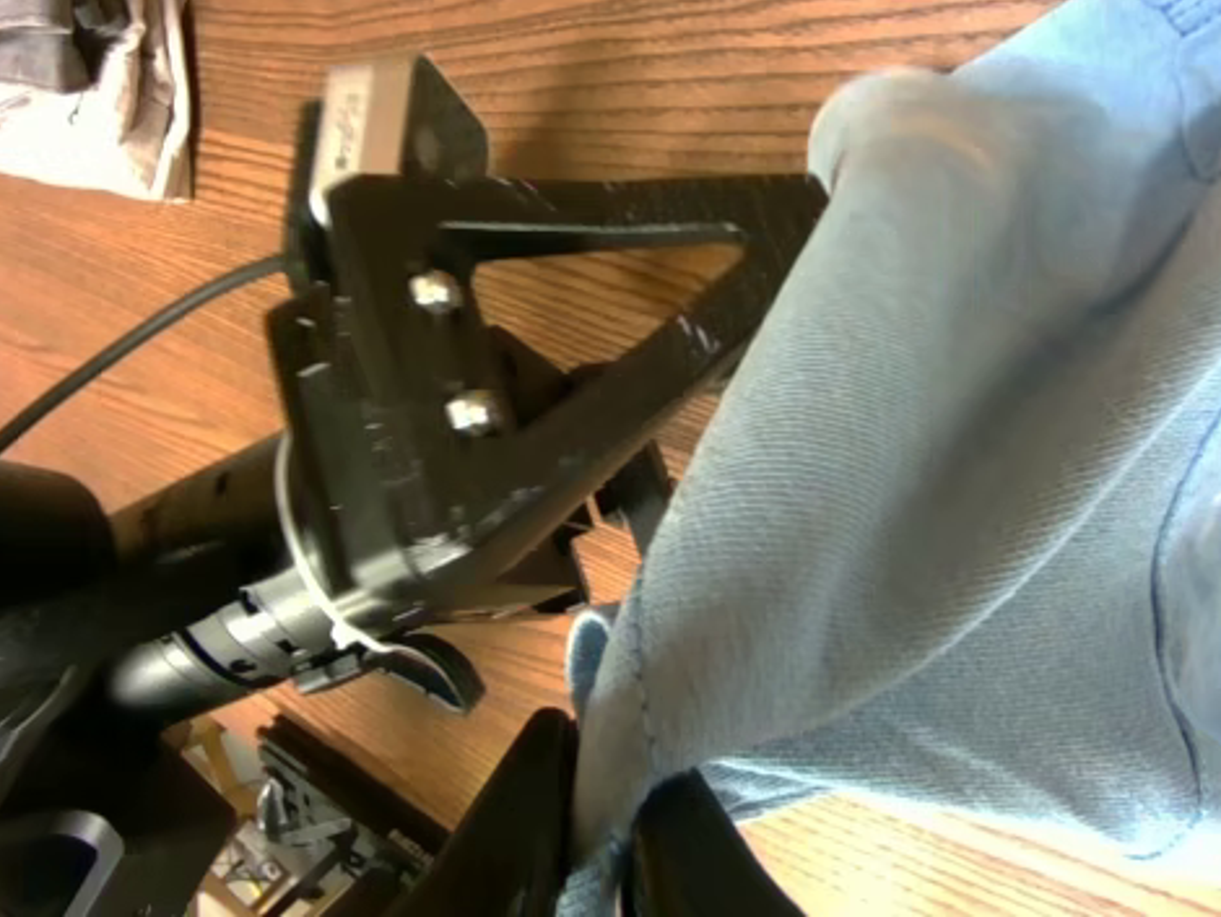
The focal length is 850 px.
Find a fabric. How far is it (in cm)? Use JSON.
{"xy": [1185, 463], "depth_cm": 18.8}
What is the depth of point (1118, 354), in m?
0.171
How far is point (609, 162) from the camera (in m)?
0.277
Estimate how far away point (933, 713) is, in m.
0.198
